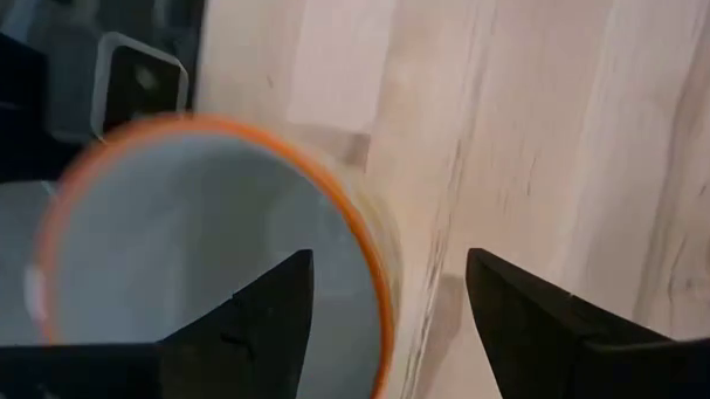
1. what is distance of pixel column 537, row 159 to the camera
163 mm
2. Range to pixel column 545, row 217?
164 mm
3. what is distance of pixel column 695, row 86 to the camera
150 mm
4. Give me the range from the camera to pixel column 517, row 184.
166 mm
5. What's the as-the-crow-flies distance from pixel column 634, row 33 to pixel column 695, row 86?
32 mm
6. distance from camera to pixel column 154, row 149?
85 mm
